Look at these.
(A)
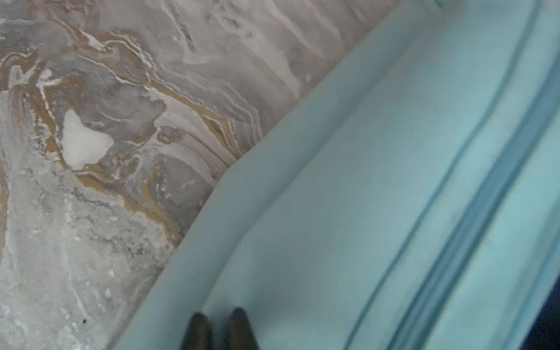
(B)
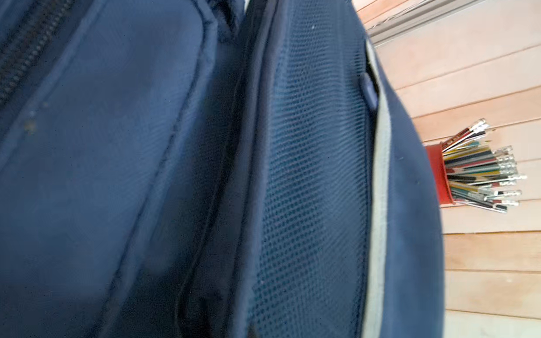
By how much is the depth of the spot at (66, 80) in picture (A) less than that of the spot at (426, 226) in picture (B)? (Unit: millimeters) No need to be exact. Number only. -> 73
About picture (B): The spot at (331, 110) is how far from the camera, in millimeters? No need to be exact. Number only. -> 139
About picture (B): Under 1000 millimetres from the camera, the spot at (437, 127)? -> yes
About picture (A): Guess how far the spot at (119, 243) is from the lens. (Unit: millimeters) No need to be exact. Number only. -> 125
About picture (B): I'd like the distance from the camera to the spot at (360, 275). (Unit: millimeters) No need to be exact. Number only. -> 133
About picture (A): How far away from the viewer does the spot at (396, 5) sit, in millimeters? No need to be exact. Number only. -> 137
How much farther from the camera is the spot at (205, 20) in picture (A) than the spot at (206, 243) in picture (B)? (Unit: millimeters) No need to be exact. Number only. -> 38
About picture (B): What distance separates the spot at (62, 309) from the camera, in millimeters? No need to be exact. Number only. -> 60
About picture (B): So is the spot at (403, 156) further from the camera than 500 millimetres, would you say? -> no
